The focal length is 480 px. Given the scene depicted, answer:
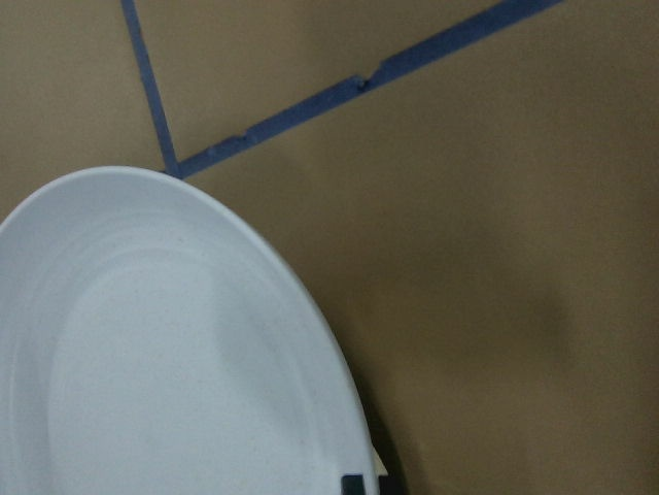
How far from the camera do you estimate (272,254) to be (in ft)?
0.56

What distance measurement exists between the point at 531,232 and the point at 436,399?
0.272ft

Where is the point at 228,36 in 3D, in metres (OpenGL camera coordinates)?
(-0.053, 0.109, -0.248)

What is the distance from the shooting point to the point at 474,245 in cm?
19.6

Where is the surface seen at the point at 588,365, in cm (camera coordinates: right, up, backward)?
(9.7, -4.5, -17.9)

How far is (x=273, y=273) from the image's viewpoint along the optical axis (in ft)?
0.56

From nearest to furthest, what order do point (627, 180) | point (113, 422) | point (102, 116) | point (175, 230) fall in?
1. point (627, 180)
2. point (175, 230)
3. point (113, 422)
4. point (102, 116)

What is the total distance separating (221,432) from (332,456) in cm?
5.2

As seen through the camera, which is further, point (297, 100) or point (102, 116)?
point (102, 116)

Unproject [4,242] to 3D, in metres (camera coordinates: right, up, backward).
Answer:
(-0.144, 0.001, -0.209)

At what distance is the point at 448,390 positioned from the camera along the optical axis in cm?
20.6

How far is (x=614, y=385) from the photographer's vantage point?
17.6 centimetres

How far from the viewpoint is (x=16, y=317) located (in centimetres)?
22.6

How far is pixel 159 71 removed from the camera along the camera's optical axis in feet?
0.90

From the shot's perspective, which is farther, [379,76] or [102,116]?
[102,116]

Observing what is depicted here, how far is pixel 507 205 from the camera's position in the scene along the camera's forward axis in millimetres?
188

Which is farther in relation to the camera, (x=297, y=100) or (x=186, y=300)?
(x=297, y=100)

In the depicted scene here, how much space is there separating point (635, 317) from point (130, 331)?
0.664 feet

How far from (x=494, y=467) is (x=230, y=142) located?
199 mm

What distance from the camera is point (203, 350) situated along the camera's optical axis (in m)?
0.20

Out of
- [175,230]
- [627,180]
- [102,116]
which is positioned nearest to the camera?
[627,180]

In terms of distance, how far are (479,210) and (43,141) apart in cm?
30.6

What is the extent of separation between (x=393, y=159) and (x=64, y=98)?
9.57 inches
